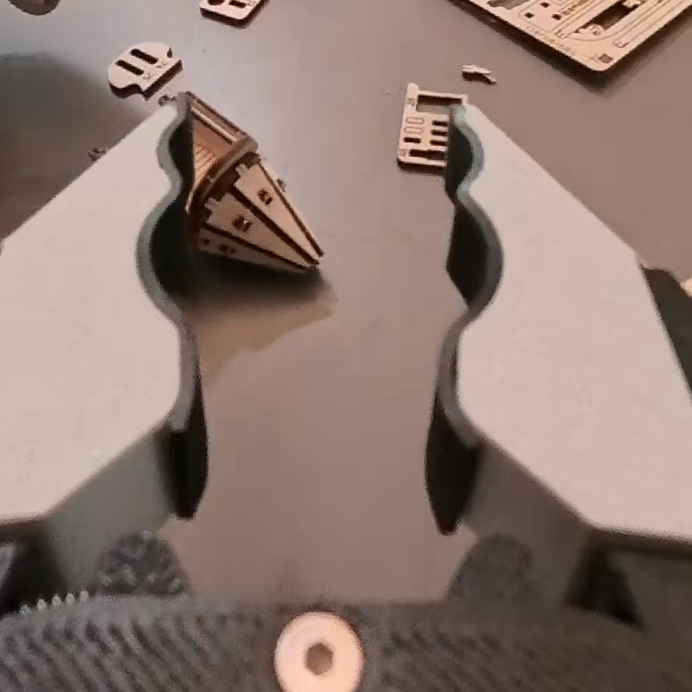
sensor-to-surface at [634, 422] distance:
7.6 centimetres
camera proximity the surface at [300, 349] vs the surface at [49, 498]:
the surface at [49, 498]
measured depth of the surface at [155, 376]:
7.8 centimetres
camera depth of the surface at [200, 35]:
26.0 centimetres
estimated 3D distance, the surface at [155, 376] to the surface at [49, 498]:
1.5 centimetres
